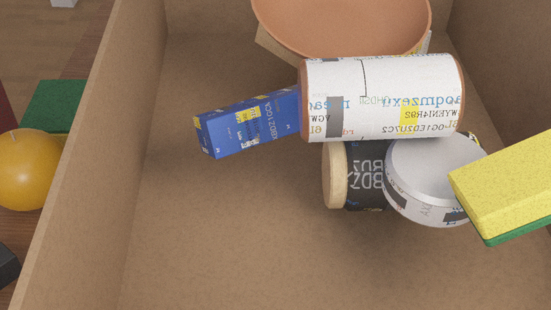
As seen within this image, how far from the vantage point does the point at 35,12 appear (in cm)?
261.1

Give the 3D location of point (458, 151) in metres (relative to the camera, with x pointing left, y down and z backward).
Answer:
(-0.148, -0.003, -0.450)

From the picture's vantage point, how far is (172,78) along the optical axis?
27.32 inches

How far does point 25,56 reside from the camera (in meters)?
2.340

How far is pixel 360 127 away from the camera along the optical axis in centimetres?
42.2

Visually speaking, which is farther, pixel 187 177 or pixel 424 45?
pixel 424 45

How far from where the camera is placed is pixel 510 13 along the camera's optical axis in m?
0.591

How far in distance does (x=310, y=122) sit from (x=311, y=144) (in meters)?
0.191

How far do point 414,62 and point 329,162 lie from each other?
0.395 feet

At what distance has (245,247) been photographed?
1.655ft

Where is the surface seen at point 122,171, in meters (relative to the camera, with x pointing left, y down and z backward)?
(0.133, 0.015, -0.483)

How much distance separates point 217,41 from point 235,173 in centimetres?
25.5

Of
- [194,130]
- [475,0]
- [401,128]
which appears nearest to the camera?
[401,128]

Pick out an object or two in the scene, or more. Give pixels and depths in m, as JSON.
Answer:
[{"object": "can", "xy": [379, 97], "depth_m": 0.412}]

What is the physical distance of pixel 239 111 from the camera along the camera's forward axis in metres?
0.486

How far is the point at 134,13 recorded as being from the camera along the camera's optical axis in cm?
54.7

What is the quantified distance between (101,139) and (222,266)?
155 mm

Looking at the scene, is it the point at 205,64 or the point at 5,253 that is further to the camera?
the point at 205,64
